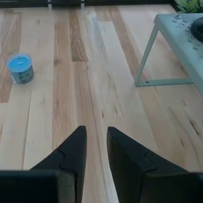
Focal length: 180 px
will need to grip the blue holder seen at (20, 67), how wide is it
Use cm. 4.6 cm
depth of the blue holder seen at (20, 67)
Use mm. 366 mm
